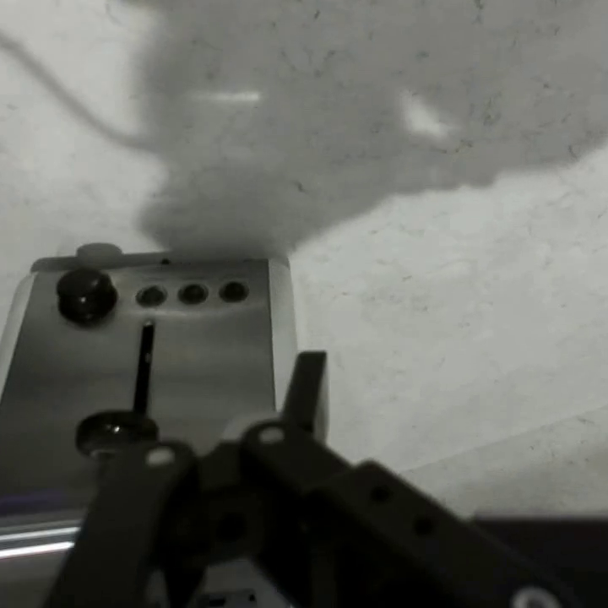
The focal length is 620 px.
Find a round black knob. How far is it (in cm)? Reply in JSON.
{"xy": [84, 285], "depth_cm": 32.1}
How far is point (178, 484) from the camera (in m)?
0.101
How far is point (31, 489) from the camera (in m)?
0.266
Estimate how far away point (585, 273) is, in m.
0.461
